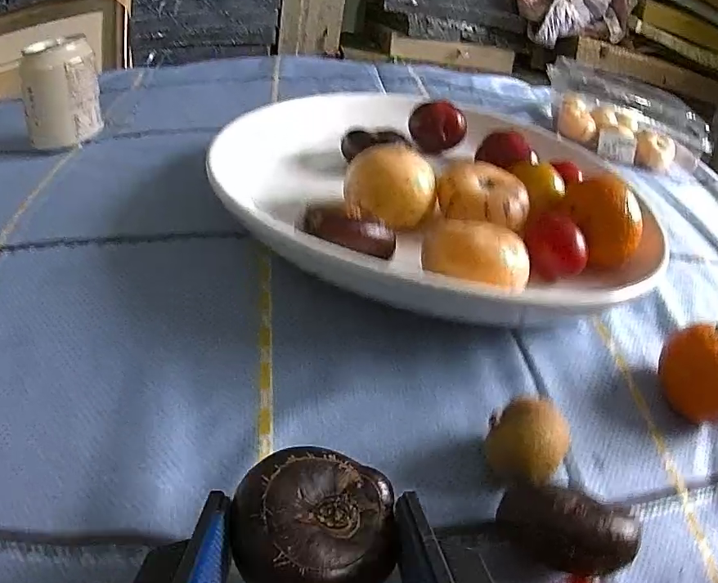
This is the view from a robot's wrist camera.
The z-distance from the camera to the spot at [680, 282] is 278 mm.
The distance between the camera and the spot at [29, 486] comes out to 129 mm.
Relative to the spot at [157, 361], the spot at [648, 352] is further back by 40 mm.
